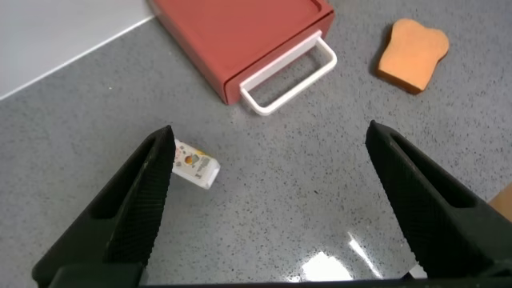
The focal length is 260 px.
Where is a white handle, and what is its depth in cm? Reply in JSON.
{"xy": [314, 40], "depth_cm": 38.3}
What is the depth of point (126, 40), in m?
0.44
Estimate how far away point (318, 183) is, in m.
0.38
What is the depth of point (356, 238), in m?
0.36
